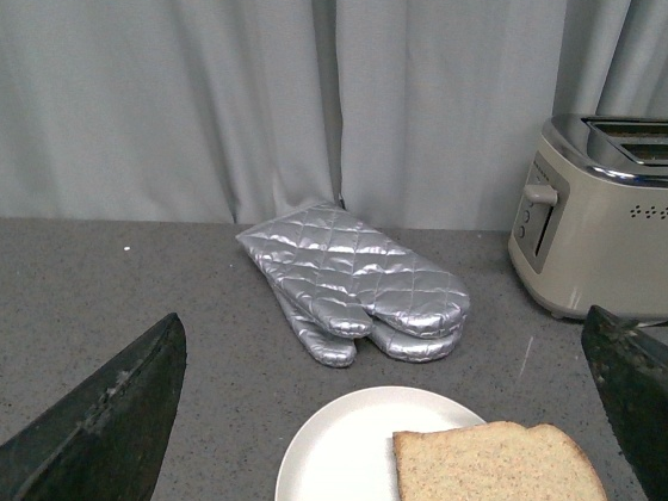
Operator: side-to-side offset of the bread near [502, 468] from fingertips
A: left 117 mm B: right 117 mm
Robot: B
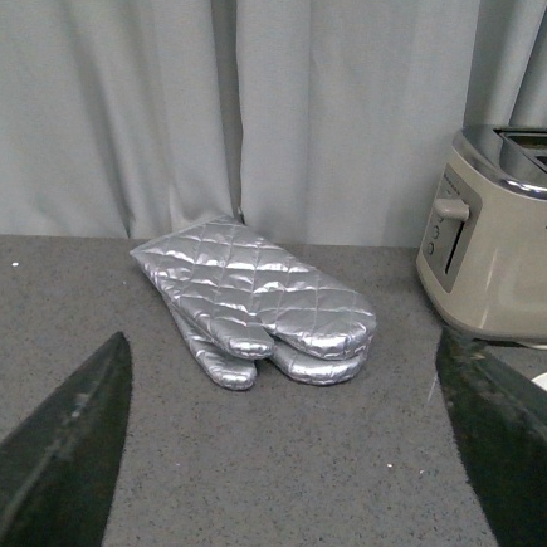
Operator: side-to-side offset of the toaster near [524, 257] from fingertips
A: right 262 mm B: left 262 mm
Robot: A
